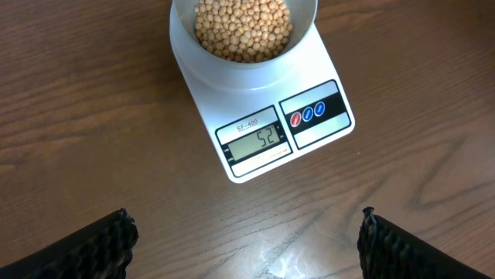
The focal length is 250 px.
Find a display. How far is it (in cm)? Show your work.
Position in the image: (261, 139)
Edge pixels: (231, 153), (276, 133)
Span in pixels = sqrt((276 - 231)^2 + (153 - 133)^2) = 49 px
Actual span: about 5.2 cm
Distance from the camera = focal length * actual span / span in pixels = 250 * 5.2 / 49 = 26.5 cm
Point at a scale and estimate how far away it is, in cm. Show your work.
Position in the image: (274, 108)
Edge pixels: (194, 99), (322, 43)
Span in pixels = sqrt((322 - 194)^2 + (99 - 43)^2) = 140 px
Actual span: about 15.0 cm
Distance from the camera = focal length * actual span / span in pixels = 250 * 15.0 / 140 = 26.8 cm
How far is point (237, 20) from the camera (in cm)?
23.4
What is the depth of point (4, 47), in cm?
26.4
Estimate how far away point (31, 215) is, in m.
0.255
